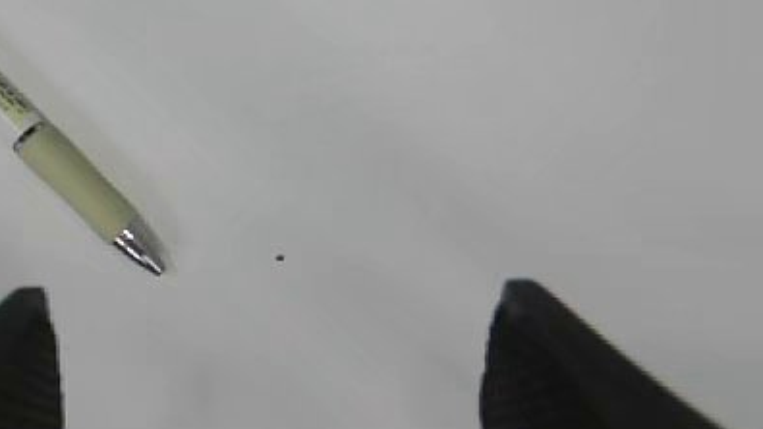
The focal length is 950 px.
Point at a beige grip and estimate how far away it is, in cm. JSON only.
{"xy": [49, 153], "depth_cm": 26.6}
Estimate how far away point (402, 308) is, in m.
0.270
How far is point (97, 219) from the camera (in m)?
0.264
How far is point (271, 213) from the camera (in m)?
0.273
